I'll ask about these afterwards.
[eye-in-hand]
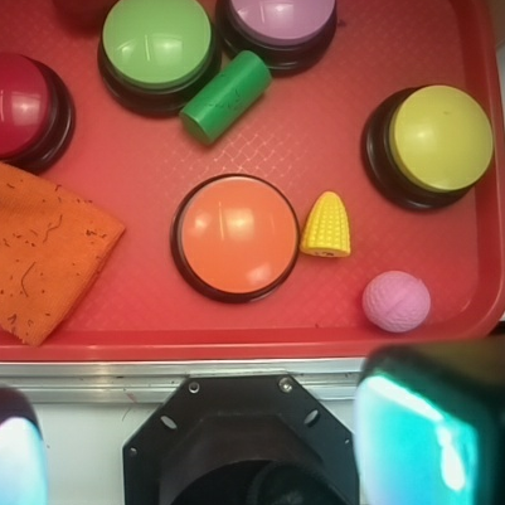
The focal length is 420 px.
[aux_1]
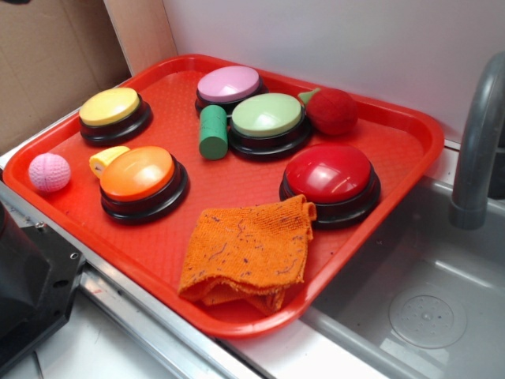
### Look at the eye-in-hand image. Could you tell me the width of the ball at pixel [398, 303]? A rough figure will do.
0.04 m

